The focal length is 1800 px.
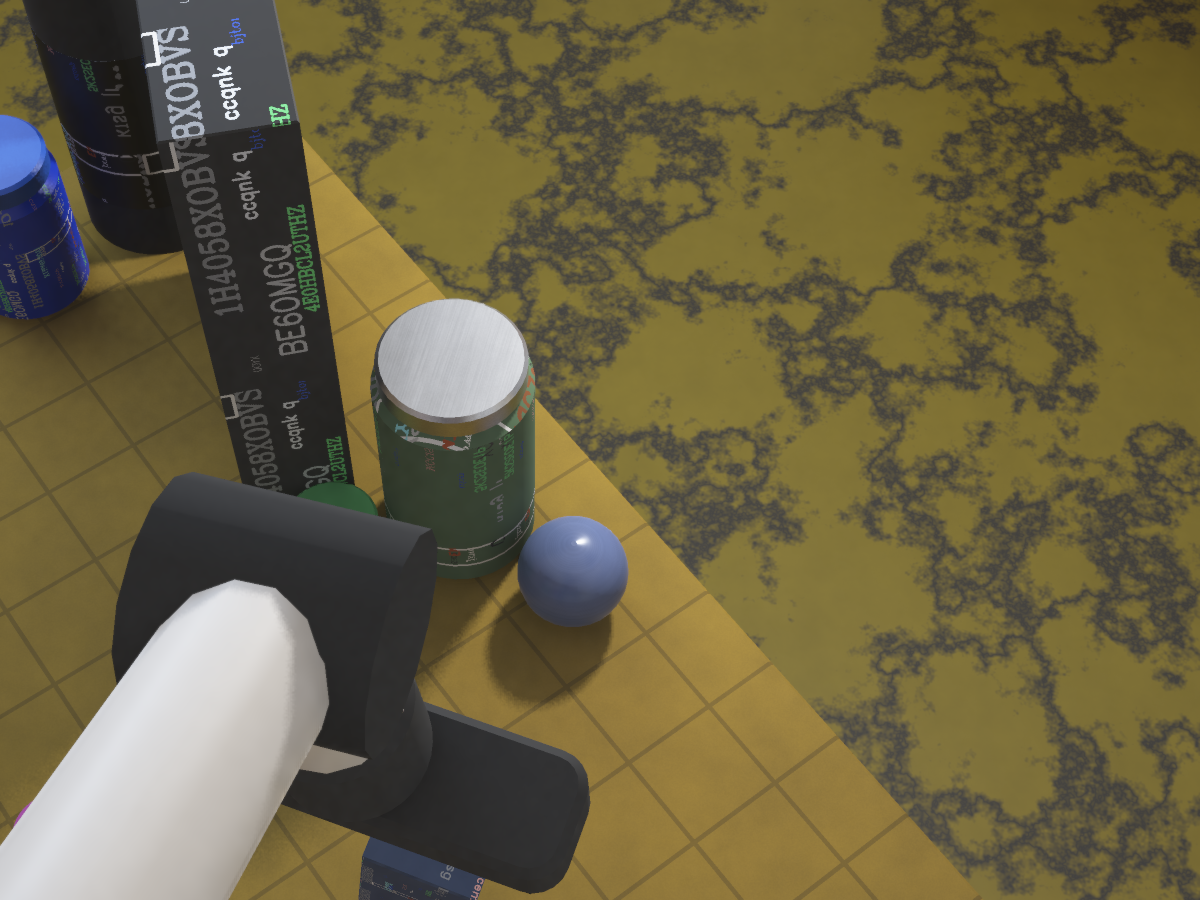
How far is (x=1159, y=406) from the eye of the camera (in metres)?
1.885

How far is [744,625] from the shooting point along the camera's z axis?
1728mm

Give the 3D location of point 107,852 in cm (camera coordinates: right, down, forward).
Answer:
(-8.9, 7.3, 32.5)

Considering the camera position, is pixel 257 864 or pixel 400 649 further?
pixel 257 864

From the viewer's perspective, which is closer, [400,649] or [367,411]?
[400,649]

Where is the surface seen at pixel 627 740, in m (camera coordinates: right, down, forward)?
(0.014, 0.144, 0.892)

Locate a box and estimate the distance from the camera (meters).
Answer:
[248, 233], 0.744 meters

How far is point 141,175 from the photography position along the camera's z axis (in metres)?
0.993

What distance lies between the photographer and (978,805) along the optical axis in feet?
5.365

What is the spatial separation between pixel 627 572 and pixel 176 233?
34.5 centimetres

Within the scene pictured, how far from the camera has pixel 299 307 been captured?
791 mm

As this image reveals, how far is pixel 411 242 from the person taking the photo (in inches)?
77.68

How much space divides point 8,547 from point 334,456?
0.620 feet

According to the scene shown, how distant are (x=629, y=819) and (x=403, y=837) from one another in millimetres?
354

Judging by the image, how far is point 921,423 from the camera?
1.864m

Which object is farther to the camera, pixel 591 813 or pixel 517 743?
pixel 591 813

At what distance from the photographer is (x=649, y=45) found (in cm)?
215.1

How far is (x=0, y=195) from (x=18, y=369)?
11.2 cm
